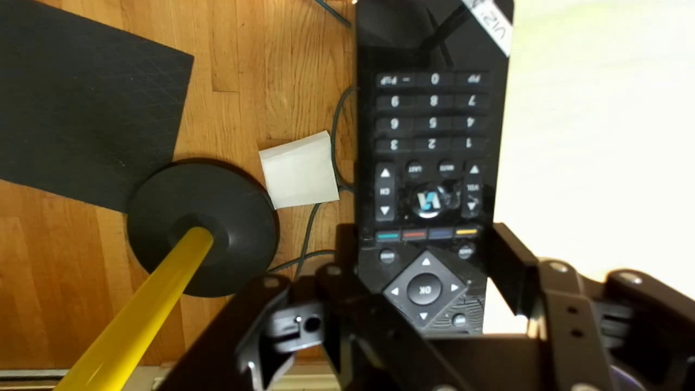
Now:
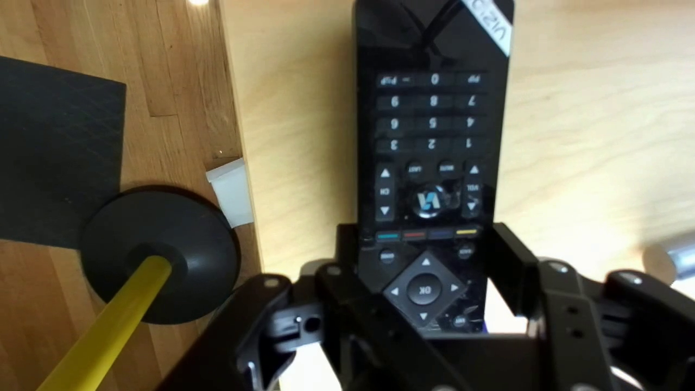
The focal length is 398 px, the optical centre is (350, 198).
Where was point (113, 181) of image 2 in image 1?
[167, 150]
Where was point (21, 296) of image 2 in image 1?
[63, 252]
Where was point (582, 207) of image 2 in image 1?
out of view
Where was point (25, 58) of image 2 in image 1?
[102, 21]
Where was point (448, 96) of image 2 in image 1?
moved
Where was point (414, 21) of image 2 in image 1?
moved
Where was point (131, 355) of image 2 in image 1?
hidden
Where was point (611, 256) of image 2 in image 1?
out of view
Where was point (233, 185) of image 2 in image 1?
[281, 168]
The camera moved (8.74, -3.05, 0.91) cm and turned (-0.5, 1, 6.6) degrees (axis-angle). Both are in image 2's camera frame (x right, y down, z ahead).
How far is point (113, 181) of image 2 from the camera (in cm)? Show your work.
Match in image 1: (167, 150)
Lens distortion: small
Without the rotation = (167, 150) rotated by (0.5, -1, -6.6) degrees = (154, 168)
Shift in x = 154 - 113 = 41 px
Pixels from centre = 154 - 350 = -196 px
Depth = (focal length · move right - pixels from centre · move ahead) / shift = (398 · 8.74 - (-196) · 0.91) / 41 = (3478.52 - (-178.36)) / 41 = 3656.88 / 41 = 89.2 cm
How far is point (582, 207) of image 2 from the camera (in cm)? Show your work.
Match in image 1: out of view, so can't triangulate
Depth ≈ 20.0 cm
